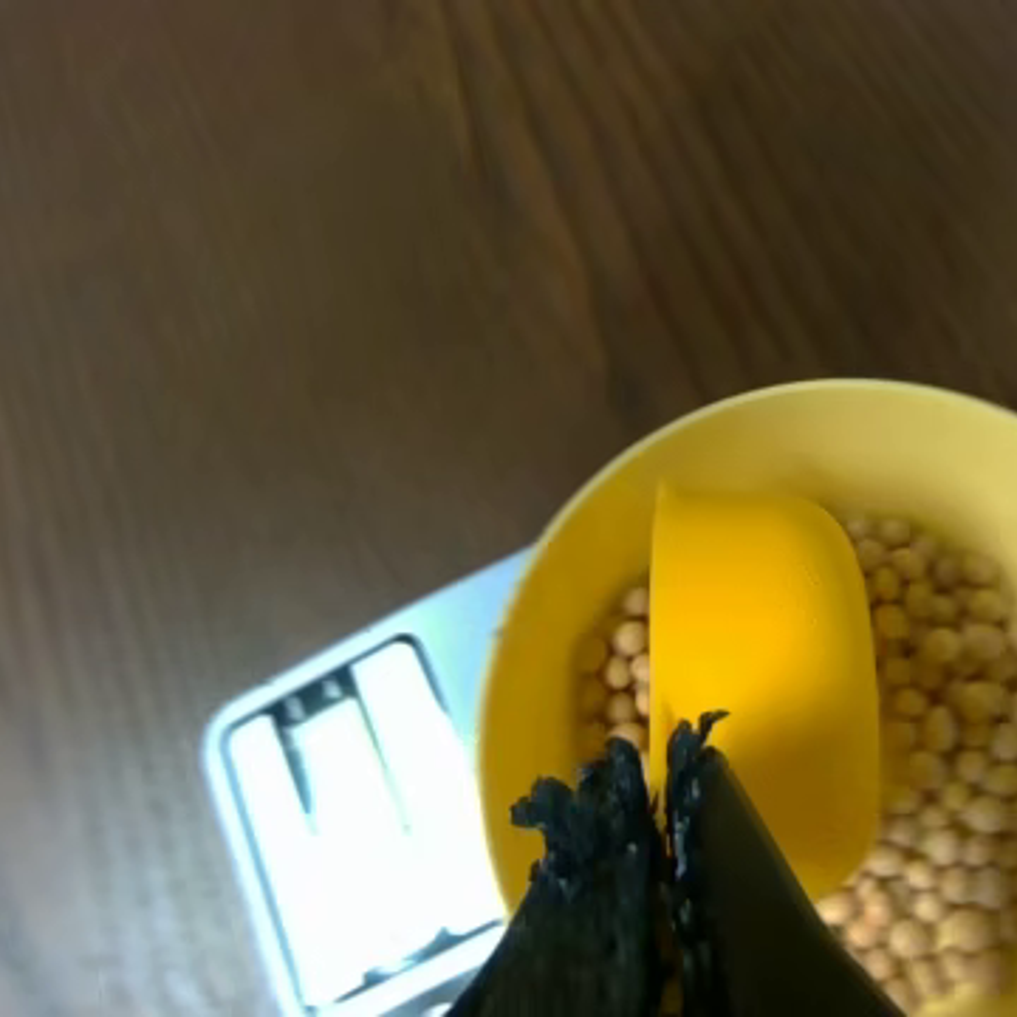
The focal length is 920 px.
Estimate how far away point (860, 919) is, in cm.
16.4
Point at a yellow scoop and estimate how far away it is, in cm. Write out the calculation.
Position in the image: (761, 620)
Opposite edges: (653, 690), (874, 690)
Span in the image = 874 − 653 = 221 px
Physical span ≈ 2.9 cm
Distance = focal length × physical span / span in the image = 920 × 2.9 / 221 = 12.1 cm
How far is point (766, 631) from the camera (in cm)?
11.8
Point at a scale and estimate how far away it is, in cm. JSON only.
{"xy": [340, 747], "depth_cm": 21.4}
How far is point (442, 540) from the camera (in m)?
0.246
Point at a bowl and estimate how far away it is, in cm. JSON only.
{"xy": [874, 447], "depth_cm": 16.6}
